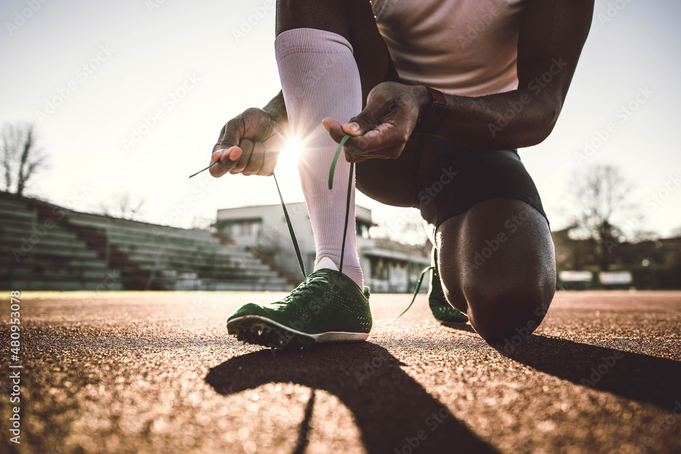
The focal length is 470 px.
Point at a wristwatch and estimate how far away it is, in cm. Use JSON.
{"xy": [432, 114], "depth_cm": 61.3}
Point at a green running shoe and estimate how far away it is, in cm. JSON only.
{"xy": [307, 314], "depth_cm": 65.4}
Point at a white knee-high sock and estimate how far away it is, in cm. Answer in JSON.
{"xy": [307, 106], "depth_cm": 80.3}
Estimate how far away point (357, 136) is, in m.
0.52
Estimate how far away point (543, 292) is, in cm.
79.1
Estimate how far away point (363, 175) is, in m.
1.12
